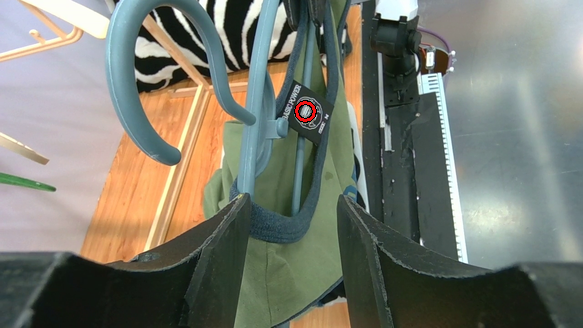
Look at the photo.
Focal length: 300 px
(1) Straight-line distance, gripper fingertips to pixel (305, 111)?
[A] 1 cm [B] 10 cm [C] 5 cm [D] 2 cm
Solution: [B] 10 cm
